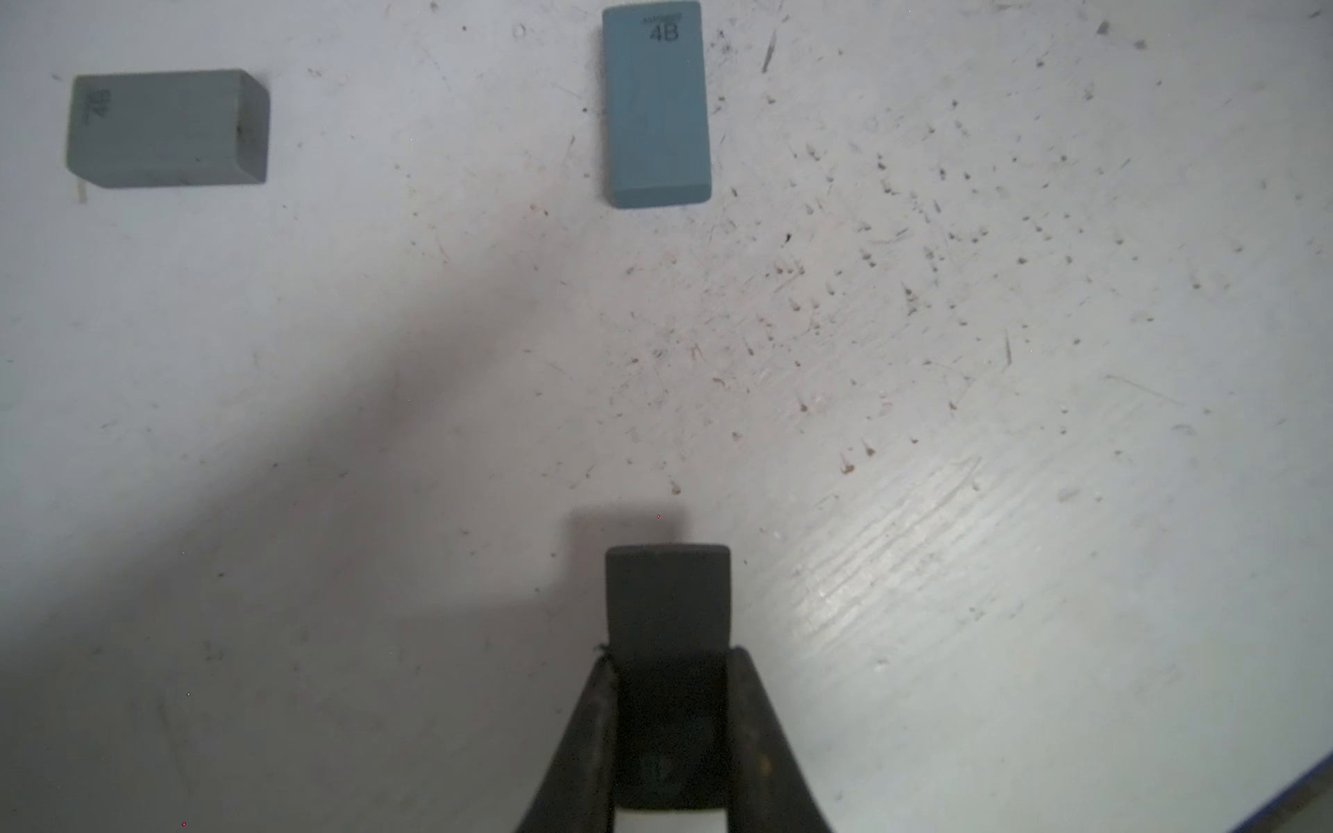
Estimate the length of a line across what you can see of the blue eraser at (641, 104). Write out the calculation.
Physical size ≈ 2.5 cm
Endpoints: (603, 106), (707, 102)
Apparent size = sqrt((707 - 603)^2 + (106 - 102)^2) = 104 px
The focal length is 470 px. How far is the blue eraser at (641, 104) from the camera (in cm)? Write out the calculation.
Depth = focal length * physical size / apparent size = 470 * 2.5 / 104 = 11.3 cm
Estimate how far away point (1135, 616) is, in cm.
11.0
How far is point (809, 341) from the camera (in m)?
0.117
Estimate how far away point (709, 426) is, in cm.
11.7
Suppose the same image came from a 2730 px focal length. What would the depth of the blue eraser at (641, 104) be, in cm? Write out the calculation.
Depth = focal length * physical size / apparent size = 2730 * 2.5 / 104 = 65.6 cm
